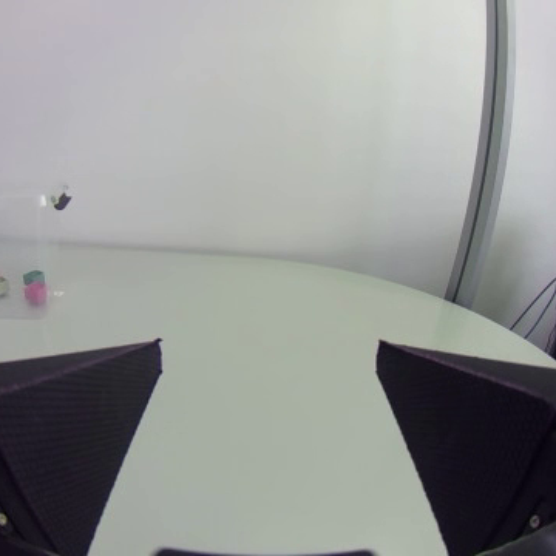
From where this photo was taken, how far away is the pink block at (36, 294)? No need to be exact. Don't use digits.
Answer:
forty-two centimetres
